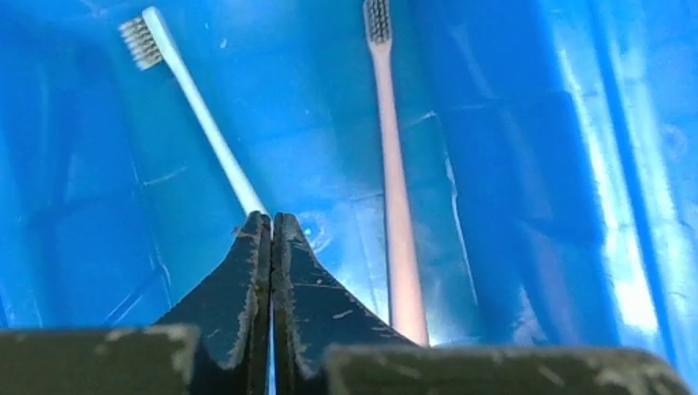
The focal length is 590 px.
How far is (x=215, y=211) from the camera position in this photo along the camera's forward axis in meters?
0.25

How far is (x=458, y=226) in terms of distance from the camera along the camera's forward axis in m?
0.26

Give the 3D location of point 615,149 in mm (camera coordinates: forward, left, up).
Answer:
(144, -61, 11)

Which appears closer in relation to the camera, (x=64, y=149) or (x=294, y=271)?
(x=294, y=271)

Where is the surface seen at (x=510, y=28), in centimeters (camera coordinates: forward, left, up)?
(15.8, -4.2, 4.5)

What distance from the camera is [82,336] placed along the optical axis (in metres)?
0.03

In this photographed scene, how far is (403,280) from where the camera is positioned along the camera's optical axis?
25.1 centimetres

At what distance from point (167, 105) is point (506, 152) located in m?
0.14

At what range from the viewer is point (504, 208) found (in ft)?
0.67

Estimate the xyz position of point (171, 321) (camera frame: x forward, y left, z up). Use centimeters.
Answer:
(8.2, 2.5, -1.8)

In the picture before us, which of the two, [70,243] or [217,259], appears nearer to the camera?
[70,243]

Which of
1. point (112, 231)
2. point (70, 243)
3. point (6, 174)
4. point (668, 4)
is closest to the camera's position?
point (6, 174)

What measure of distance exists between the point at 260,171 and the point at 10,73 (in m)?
0.12

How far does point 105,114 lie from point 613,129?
6.70 inches

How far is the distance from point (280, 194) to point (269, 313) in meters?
0.16

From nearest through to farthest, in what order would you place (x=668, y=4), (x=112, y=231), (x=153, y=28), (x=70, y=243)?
1. (x=70, y=243)
2. (x=112, y=231)
3. (x=153, y=28)
4. (x=668, y=4)

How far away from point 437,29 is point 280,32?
0.07 metres

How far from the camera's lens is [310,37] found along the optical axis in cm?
24.2

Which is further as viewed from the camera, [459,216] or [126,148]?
[459,216]

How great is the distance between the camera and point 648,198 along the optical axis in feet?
0.48

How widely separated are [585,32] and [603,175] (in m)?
0.03

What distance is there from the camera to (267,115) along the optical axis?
0.800ft

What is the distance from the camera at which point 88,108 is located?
0.20 metres
